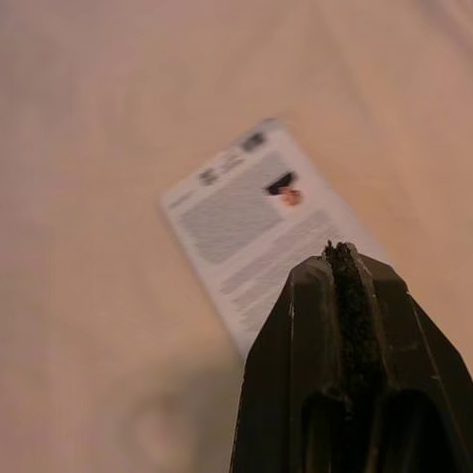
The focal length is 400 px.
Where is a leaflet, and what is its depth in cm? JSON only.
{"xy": [265, 227], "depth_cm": 31.5}
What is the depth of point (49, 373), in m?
0.298
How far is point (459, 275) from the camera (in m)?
0.285
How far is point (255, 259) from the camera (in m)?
0.307
